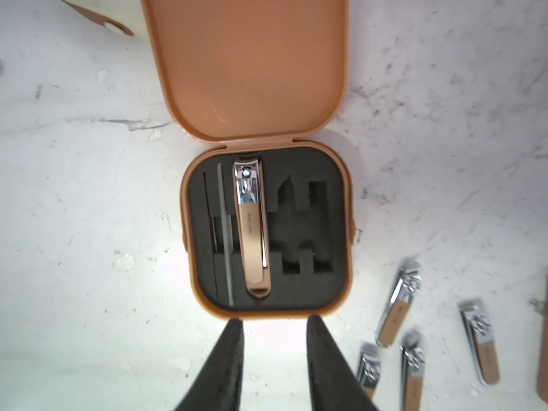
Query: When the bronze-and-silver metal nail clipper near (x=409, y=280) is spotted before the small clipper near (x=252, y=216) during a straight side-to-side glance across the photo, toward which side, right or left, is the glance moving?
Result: Left
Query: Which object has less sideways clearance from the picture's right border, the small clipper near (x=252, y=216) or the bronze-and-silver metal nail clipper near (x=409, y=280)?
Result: The bronze-and-silver metal nail clipper
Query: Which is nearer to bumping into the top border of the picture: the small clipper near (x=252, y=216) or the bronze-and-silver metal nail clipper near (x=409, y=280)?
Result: The small clipper
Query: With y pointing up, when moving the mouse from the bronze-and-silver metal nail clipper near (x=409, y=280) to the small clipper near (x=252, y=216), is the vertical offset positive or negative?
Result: Positive
